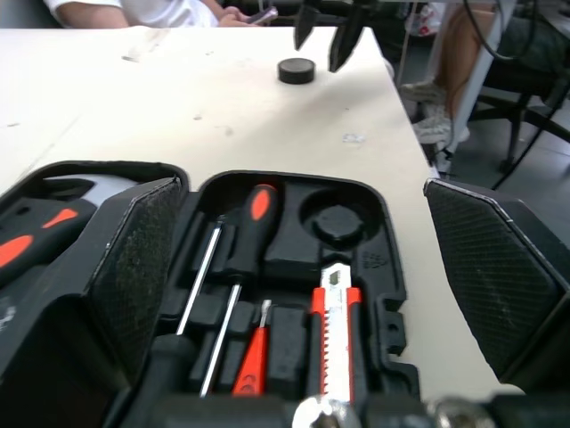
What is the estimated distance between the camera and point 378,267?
208mm

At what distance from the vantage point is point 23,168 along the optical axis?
1.052ft

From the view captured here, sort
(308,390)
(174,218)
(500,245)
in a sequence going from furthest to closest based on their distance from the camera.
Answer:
(308,390) > (174,218) > (500,245)

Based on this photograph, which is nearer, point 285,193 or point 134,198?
point 134,198

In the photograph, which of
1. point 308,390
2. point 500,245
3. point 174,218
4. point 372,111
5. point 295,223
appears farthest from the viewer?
point 372,111

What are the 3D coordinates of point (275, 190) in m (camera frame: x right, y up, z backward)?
(-0.007, 0.017, -0.262)

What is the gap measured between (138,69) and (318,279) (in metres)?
0.462

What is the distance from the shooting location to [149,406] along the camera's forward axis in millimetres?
151

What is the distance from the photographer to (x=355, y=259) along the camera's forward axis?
0.708ft

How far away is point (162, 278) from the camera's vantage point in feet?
0.274

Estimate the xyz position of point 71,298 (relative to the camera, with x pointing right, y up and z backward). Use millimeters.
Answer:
(-33, -13, -54)

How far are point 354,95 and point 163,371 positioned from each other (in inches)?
15.07

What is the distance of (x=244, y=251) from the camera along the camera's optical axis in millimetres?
215

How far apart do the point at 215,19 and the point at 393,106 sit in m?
0.677

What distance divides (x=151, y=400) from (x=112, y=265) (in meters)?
0.121

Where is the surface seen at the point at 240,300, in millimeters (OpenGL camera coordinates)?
(-26, -51, -204)

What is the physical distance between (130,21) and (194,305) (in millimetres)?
824

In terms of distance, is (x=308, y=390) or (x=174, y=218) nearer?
(x=174, y=218)

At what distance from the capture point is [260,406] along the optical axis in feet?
0.161

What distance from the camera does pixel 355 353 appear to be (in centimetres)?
17.2

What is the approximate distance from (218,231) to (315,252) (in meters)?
0.064

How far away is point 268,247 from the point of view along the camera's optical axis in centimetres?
22.2

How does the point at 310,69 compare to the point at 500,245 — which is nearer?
the point at 500,245
